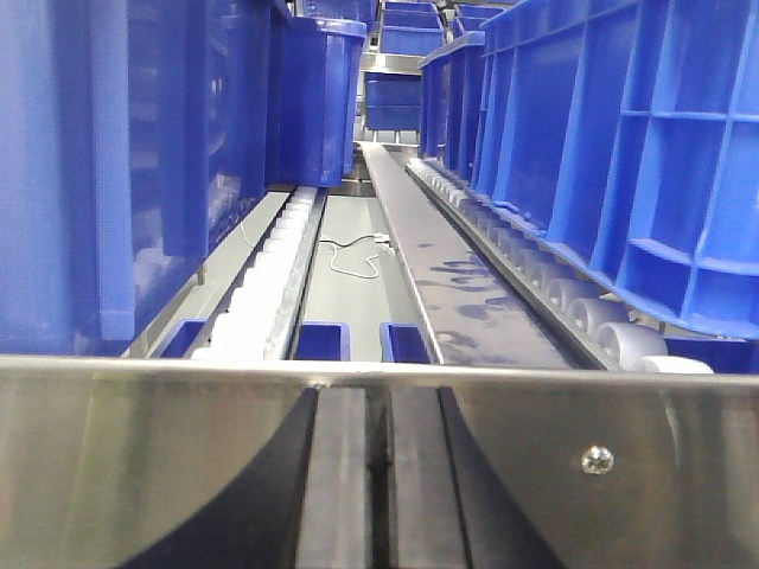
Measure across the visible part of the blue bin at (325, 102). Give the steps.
Real size ≈ 8.4 cm
Endpoints: (276, 97), (355, 106)
Size in pixels = √((355 - 276)² + (106 - 97)²) = 80 px
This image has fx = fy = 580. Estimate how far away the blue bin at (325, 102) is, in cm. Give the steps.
Depth = focal length · real size / size in pixels = 580 · 8.4 / 80 = 60.9 cm
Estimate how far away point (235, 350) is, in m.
0.253
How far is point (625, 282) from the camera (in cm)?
24.7
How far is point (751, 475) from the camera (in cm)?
16.3
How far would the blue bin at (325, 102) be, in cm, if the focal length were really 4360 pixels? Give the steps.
Depth = focal length · real size / size in pixels = 4360 · 8.4 / 80 = 457.8 cm
